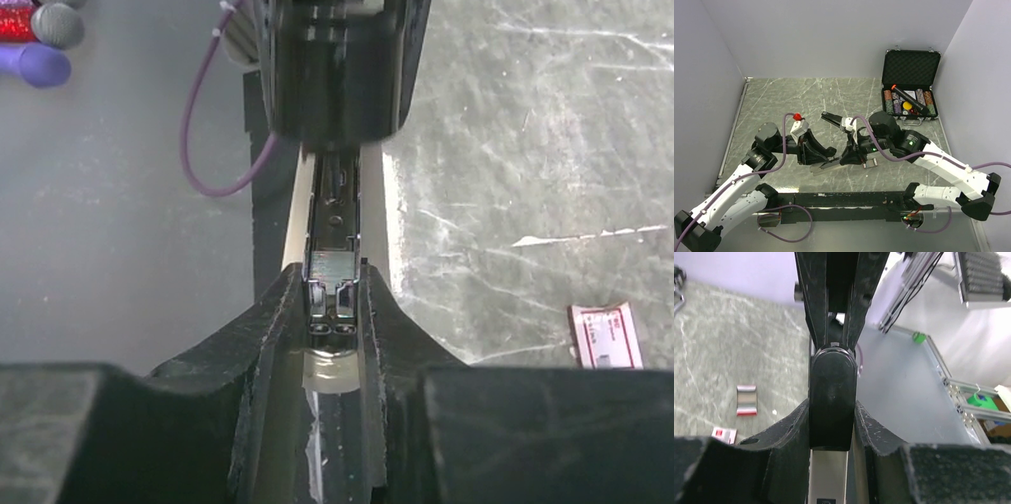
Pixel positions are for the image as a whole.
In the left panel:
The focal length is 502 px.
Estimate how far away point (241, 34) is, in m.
0.52
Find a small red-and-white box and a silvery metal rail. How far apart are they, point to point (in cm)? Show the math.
Small red-and-white box: at (604, 334), depth ≈ 35.1 cm
Silvery metal rail: at (341, 294), depth ≈ 13.4 cm
Gap across the image ≈ 19.3 cm
Depth gap = 35.1 − 13.4 = 21.7 cm
Straight-line distance = √(gap across the image² + depth gap²) = √(19.3² + 21.7²) = 29.0 cm
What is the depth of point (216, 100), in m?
0.51
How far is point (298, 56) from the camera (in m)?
0.12
